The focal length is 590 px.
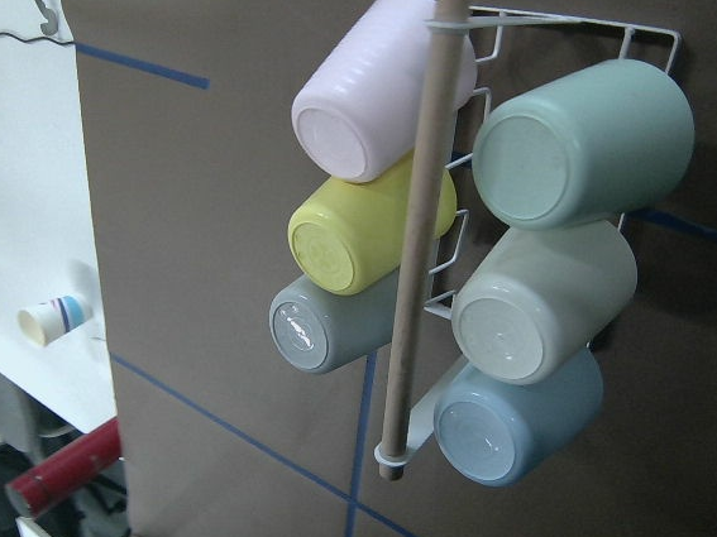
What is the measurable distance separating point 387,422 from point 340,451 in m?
0.328

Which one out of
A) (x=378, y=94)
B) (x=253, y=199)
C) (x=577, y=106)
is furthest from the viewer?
(x=253, y=199)

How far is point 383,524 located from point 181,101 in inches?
18.84

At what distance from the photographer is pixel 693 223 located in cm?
35.9

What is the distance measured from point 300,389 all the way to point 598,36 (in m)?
0.434

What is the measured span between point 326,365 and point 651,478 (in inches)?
10.63

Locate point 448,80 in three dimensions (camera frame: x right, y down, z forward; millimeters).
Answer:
(36, -75, 233)

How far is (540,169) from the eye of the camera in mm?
237

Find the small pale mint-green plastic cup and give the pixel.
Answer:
(582, 140)

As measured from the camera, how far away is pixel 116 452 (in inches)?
37.08

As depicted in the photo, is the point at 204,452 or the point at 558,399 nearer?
the point at 558,399

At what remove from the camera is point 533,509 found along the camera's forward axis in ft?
1.663

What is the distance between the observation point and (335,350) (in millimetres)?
344

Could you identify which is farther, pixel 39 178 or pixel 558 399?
pixel 39 178

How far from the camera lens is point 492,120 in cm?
24.9

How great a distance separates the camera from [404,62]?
288 mm

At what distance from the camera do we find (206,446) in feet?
2.514

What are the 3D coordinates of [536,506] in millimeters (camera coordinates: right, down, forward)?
(153, 204, 503)
